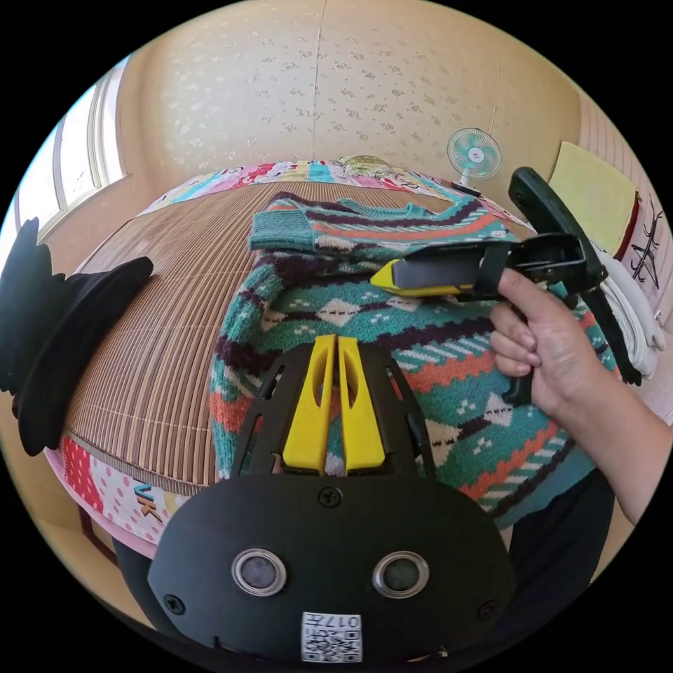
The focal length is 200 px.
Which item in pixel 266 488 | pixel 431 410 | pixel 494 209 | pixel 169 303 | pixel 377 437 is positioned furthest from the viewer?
pixel 494 209

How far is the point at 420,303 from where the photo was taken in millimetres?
229

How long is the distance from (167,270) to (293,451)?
411mm

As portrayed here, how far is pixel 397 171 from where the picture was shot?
1132mm

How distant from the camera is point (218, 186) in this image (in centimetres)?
75.2

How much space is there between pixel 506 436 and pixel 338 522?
0.186 m

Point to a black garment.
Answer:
(49, 336)

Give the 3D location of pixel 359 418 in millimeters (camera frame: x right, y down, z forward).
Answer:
(8, 30, 75)

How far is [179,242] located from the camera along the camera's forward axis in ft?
1.138

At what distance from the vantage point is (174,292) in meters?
0.235

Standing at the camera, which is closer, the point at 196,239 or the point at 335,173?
the point at 196,239

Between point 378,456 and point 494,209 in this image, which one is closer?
point 378,456

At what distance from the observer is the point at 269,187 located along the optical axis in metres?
0.626

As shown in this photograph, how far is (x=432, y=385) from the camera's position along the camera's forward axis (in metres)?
0.168

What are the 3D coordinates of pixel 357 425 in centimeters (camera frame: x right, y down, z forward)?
(0.7, 3.2, 7.3)

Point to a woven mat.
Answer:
[162, 295]

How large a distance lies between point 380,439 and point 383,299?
0.612ft

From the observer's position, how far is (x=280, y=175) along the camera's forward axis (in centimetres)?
79.8

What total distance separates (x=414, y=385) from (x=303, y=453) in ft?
0.429

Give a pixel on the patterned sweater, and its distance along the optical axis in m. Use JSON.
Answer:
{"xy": [392, 336], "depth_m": 0.200}
